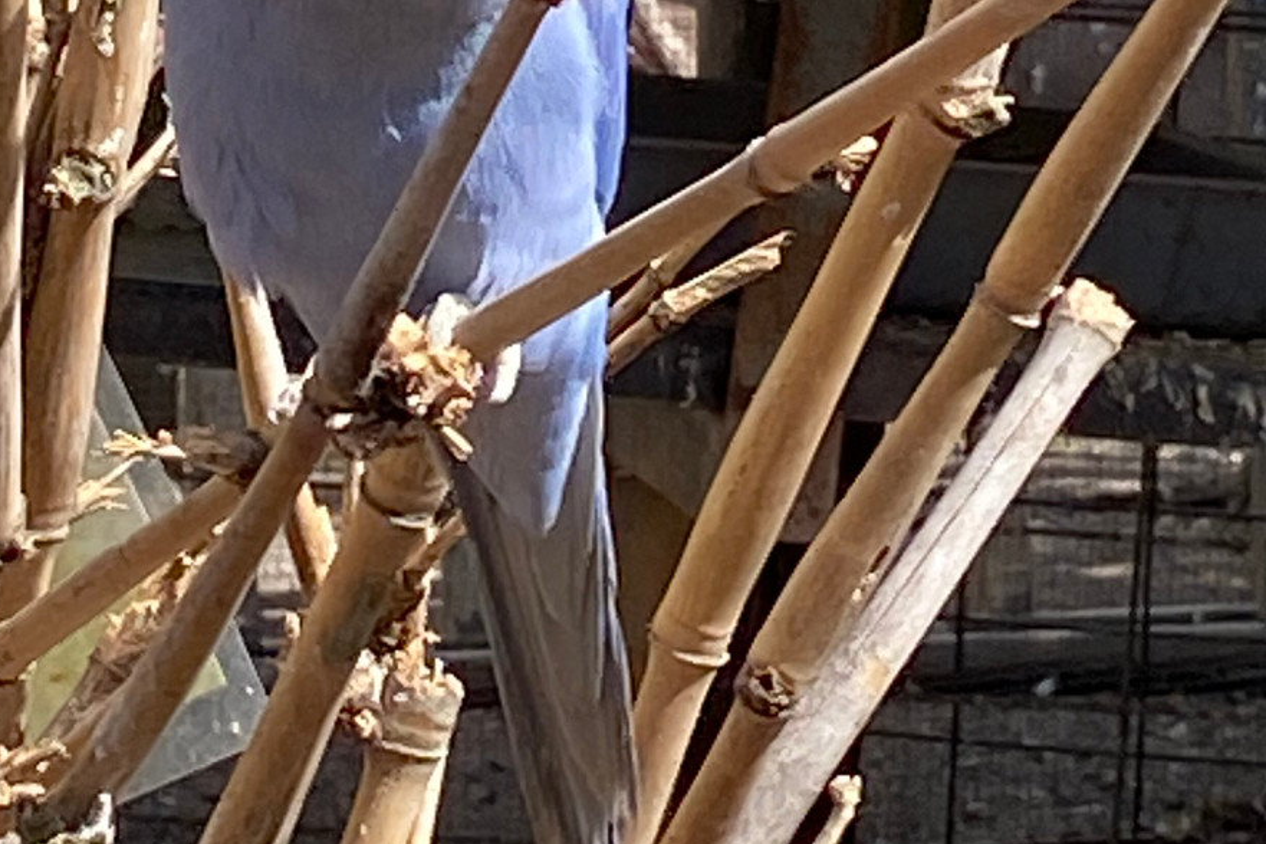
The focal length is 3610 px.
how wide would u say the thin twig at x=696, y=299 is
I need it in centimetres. approx. 0.9 cm
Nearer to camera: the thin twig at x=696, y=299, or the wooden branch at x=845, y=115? the wooden branch
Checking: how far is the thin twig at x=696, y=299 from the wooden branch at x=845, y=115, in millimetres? approx. 185 mm
